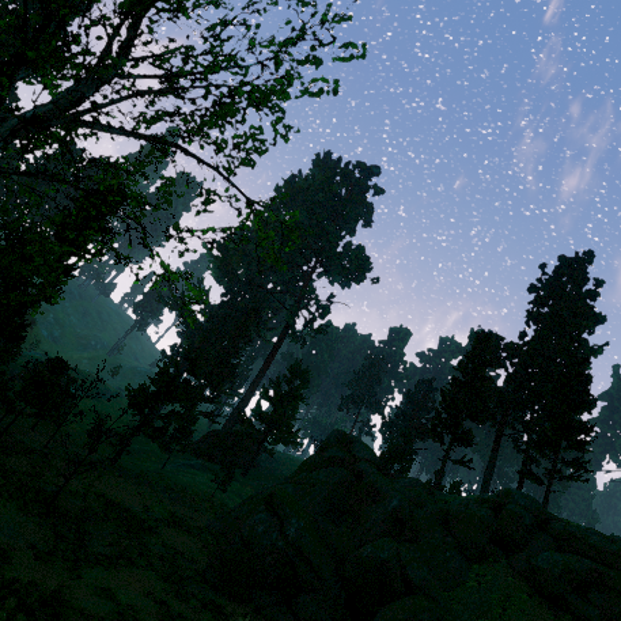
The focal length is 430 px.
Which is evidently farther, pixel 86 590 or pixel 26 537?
pixel 26 537

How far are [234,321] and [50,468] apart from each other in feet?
137

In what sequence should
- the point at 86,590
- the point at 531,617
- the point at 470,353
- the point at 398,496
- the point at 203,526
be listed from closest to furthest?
the point at 86,590
the point at 531,617
the point at 203,526
the point at 398,496
the point at 470,353

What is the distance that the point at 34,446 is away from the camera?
34.3m

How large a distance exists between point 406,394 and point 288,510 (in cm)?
5440

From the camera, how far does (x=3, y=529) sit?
52.5 feet

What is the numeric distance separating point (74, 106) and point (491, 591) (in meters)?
30.3

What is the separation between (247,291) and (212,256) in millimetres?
11597

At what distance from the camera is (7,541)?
15.4 m

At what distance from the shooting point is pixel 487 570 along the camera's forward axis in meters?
27.3

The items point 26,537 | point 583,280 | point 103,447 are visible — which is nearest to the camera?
point 26,537

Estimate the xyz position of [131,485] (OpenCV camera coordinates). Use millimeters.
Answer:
(-13223, 12705, 32474)

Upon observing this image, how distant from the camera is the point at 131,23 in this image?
39.5 ft

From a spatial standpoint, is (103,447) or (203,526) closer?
(203,526)

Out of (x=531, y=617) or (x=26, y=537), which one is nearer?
(x=26, y=537)

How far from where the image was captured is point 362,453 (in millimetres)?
39678

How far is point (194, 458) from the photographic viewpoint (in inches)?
2465

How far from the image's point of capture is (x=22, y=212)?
27.3 meters

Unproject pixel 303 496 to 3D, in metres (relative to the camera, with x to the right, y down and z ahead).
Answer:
(-0.58, 13.32, 32.63)

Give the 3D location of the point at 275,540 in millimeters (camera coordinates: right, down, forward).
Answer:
(-1755, 10920, 21747)

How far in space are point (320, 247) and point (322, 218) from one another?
7.44 m

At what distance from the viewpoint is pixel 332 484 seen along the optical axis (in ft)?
110

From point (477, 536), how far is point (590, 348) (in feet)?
127
